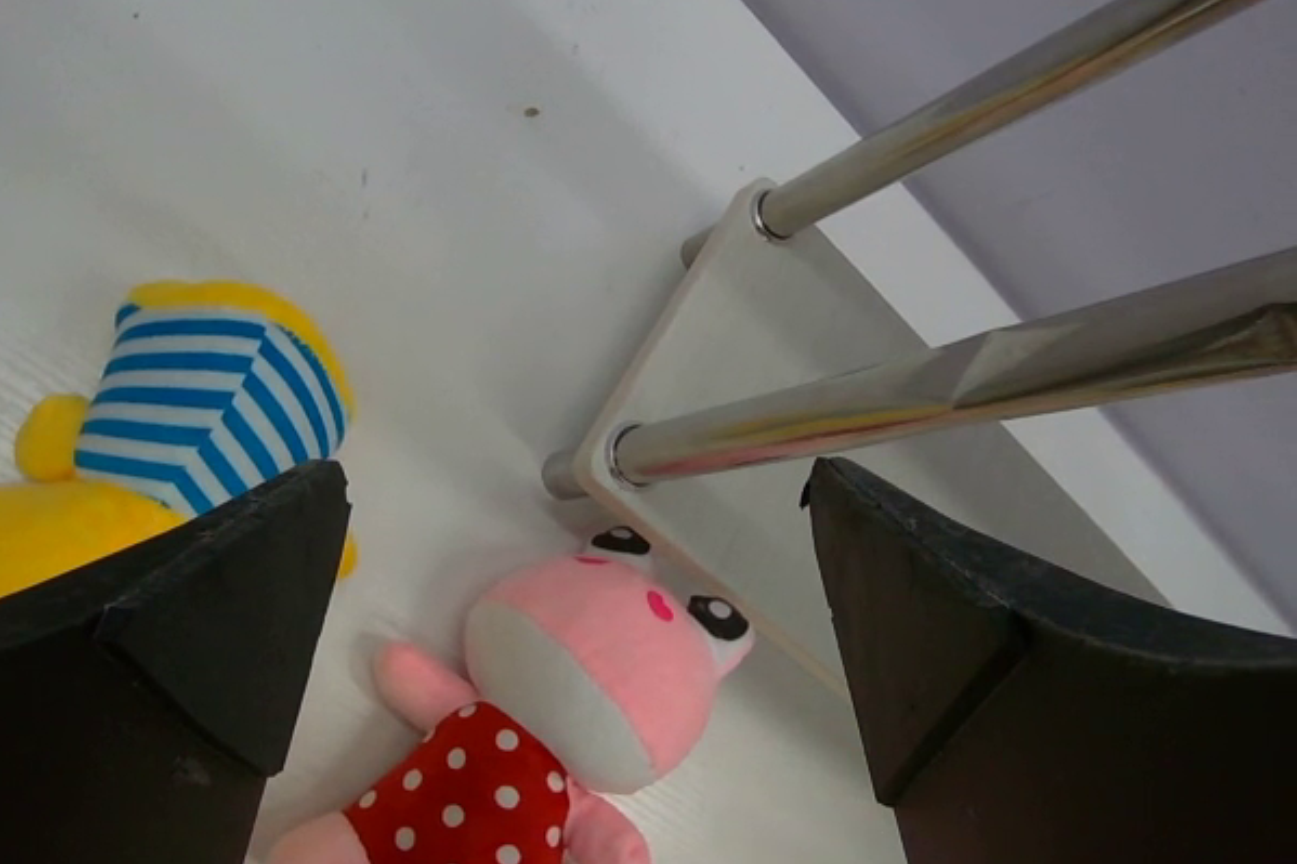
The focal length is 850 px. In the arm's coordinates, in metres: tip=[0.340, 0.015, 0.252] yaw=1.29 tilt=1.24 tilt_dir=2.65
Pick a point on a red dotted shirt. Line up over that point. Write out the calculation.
Red dotted shirt: at (470, 813)
Going straight down, the gripper lands at: (290, 567)
Offset right in the picture ≈ 0.059 m
Offset up in the picture ≈ -0.088 m
Picture right, in the arm's axes = (cos(yaw), sin(yaw)) = (cos(1.29), sin(1.29)) = (0.277, 0.961)
Picture up, in the arm's axes = (-sin(yaw), cos(yaw)) = (-0.961, 0.277)
Move = offset right * picture right + offset up * picture up = 0.059 * (0.277, 0.961) + (-0.088) * (-0.961, 0.277) = (0.101, 0.032) m
New position = tip + move = (0.340, 0.015) + (0.101, 0.032) = (0.441, 0.047) m
Length of the move = sqrt(0.101^2 + 0.032^2) = 0.106 m
Lined up before the move (within 0.02 m)? 0.106 >= 0.02, so no
